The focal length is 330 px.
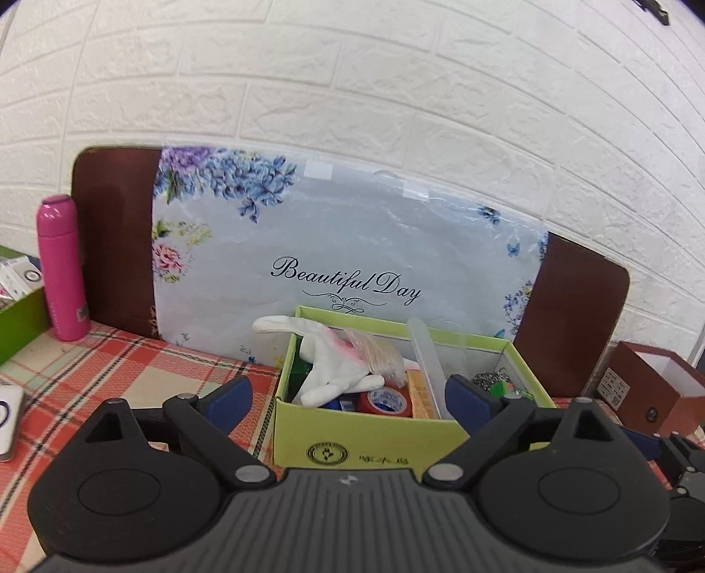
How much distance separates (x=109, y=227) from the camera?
34.0 centimetres

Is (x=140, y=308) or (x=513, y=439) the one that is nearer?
(x=513, y=439)

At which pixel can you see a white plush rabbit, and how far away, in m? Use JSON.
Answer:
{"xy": [331, 362], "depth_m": 0.284}

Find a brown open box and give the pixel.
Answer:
(652, 388)

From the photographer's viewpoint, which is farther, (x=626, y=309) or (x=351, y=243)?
(x=626, y=309)

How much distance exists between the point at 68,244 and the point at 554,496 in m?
0.477

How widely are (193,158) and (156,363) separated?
0.247m

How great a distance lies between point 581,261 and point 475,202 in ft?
0.617

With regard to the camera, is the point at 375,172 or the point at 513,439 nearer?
the point at 513,439

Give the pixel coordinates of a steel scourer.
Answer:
(491, 379)

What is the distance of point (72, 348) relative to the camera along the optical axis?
0.318 meters

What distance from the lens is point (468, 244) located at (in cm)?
35.8

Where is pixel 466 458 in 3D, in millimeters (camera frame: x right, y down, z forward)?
(27, 36, 64)

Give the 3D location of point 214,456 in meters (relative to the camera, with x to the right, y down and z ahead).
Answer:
(-0.031, 0.036, 0.064)

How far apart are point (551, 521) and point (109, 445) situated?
3.74 inches

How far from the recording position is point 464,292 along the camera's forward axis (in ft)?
1.247

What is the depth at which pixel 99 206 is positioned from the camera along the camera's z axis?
331 millimetres

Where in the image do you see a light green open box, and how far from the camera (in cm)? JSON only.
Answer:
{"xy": [366, 441], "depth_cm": 24.9}

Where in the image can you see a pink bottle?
(62, 269)

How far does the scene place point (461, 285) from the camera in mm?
377

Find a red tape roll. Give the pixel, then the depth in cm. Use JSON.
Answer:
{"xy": [386, 400], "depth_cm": 27.5}

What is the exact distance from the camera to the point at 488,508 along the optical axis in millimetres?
47

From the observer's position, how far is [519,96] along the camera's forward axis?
308 mm
